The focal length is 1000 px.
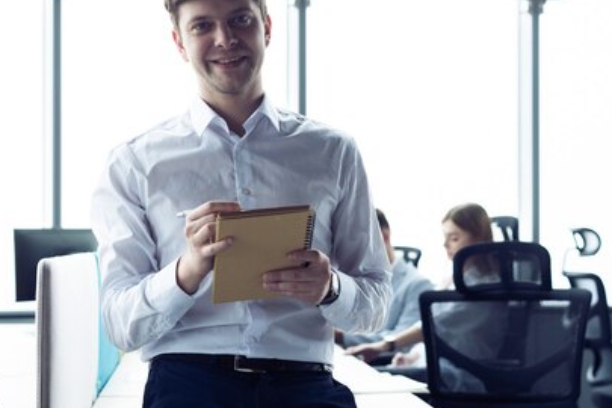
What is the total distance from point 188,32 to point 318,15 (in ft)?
14.9

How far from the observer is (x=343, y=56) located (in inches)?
244

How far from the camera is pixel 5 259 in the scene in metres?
5.75

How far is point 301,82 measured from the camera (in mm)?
6180

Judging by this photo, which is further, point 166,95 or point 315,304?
point 166,95

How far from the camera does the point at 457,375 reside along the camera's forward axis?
127 inches

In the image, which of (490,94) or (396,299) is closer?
(396,299)

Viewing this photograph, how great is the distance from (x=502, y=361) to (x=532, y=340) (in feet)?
0.38

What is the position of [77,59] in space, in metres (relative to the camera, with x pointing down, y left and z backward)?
(-0.87, 1.37, -5.94)

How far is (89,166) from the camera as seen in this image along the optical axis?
5.98 metres

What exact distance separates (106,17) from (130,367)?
3242 mm

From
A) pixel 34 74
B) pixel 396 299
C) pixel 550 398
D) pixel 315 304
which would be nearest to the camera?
pixel 315 304

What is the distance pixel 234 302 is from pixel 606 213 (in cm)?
500

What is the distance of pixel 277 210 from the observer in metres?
1.56

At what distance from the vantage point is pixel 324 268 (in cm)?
167

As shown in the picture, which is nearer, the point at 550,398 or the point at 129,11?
the point at 550,398

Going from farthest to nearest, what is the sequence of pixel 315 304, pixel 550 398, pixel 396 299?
1. pixel 396 299
2. pixel 550 398
3. pixel 315 304

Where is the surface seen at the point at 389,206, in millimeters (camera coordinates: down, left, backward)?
(15, -510, -6191)

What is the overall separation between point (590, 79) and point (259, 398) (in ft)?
16.9

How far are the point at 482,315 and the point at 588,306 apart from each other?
1.06ft

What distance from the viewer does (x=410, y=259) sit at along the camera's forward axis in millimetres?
5709

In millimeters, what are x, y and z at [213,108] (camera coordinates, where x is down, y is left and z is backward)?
(-182, 175, -1889)

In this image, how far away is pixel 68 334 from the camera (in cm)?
204
